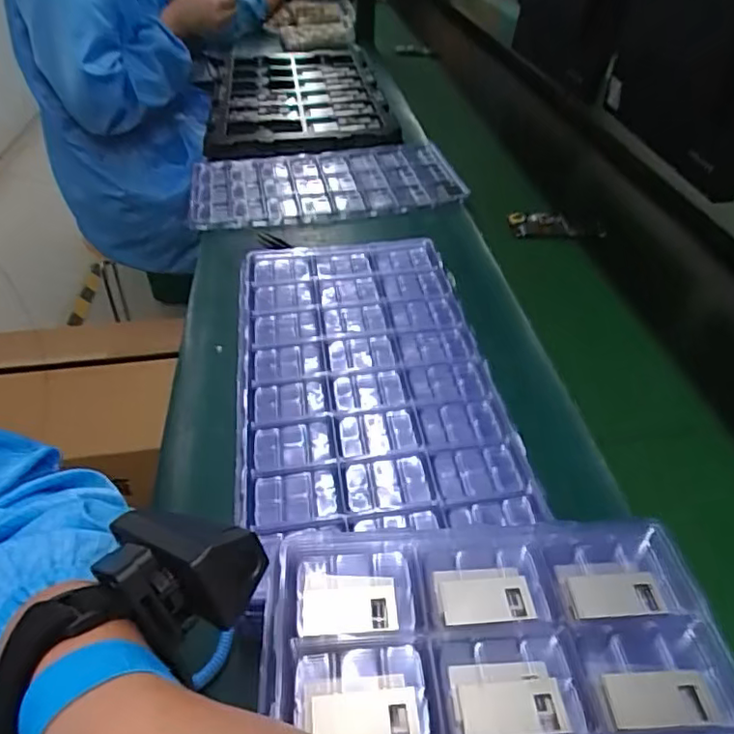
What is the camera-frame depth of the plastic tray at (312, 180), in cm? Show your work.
Edge pixels: (190, 202), (460, 177)
Physical size across the line of sight ≈ 40.0 cm
Size in the image = √((460 - 190)² + (202 - 177)²) = 271 px
Focal length ≈ 590 px
Distance from the camera = focal length × physical size / size in the image = 590 × 40.0 / 271 = 87.1 cm
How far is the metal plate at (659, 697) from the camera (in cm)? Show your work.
Edge pixels: (606, 703), (712, 697)
Physical size across the line of sight ≈ 4.6 cm
Size in the image = √((712 - 606)² + (703 - 697)²) = 106 px
Distance from the camera = focal length × physical size / size in the image = 590 × 4.6 / 106 = 25.6 cm
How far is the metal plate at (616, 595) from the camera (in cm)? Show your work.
Edge pixels: (569, 597), (658, 591)
Physical size across the line of sight ≈ 4.4 cm
Size in the image = √((658 - 569)² + (597 - 591)²) = 89 px
Distance from the camera = focal length × physical size / size in the image = 590 × 4.4 / 89 = 29.2 cm
